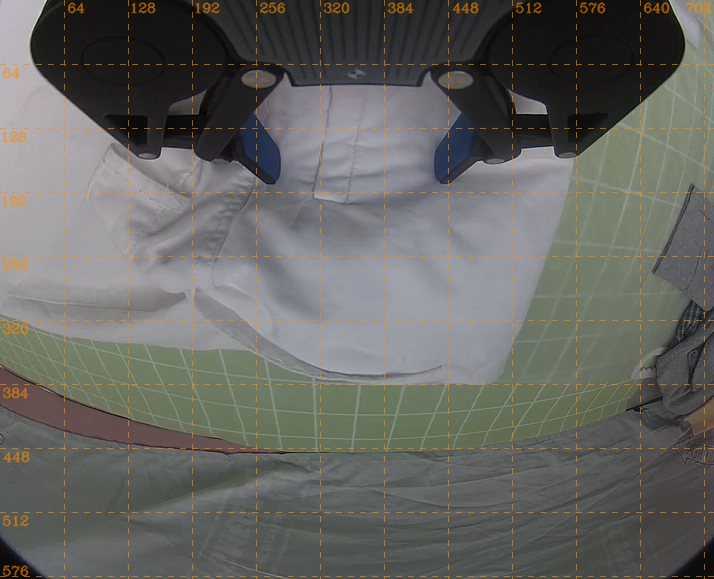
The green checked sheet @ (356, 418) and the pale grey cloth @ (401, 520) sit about 0.14m from each other.
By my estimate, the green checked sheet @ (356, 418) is 0.28m from the camera.
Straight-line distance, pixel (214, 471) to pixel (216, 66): 0.38m.
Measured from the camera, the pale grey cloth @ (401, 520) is 0.26m away.
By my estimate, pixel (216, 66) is 0.05m from the camera.
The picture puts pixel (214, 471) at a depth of 0.28m.
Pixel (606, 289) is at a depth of 0.22m.
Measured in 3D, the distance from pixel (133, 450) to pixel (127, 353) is 0.16m.
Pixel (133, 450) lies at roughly 0.27m from the camera.
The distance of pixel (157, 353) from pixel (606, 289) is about 0.39m.
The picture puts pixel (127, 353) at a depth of 0.24m.
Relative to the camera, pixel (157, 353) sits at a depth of 0.24m.
